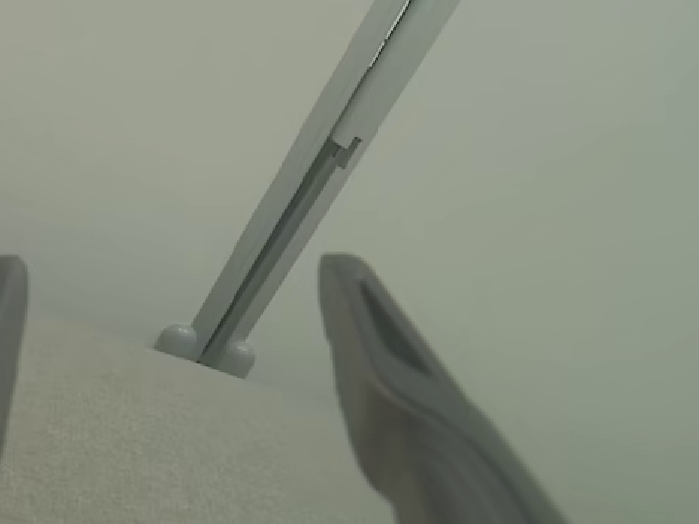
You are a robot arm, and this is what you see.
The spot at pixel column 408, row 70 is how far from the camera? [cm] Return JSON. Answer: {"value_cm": 72.6}
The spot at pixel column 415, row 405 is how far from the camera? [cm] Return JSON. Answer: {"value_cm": 8.1}
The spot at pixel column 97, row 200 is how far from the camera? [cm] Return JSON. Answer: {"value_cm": 68.1}
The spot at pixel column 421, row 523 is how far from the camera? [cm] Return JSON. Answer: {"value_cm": 7.6}
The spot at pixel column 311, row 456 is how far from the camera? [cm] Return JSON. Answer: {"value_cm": 45.5}
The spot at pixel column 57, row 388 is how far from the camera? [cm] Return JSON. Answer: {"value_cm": 37.4}
